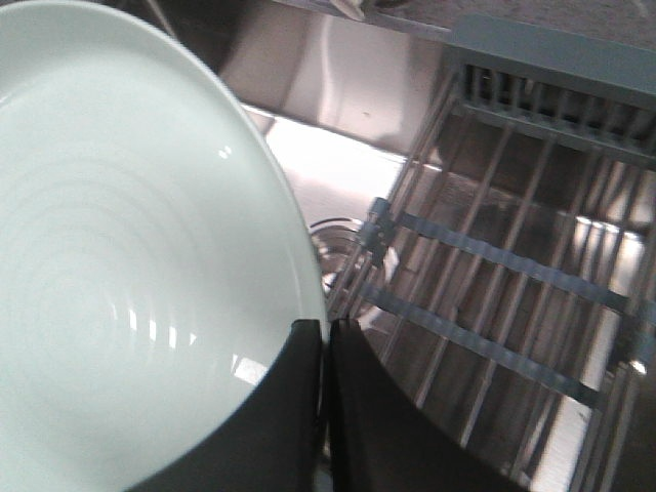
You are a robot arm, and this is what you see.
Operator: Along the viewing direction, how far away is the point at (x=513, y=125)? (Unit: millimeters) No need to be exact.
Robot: 442
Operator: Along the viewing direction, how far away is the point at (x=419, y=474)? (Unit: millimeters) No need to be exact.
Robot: 62
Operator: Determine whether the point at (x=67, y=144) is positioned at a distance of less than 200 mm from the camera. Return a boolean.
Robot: True
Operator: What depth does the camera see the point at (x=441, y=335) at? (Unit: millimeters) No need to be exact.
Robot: 386
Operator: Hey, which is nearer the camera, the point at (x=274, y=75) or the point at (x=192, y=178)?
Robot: point at (x=192, y=178)
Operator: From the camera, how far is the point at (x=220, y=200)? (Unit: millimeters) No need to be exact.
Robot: 153
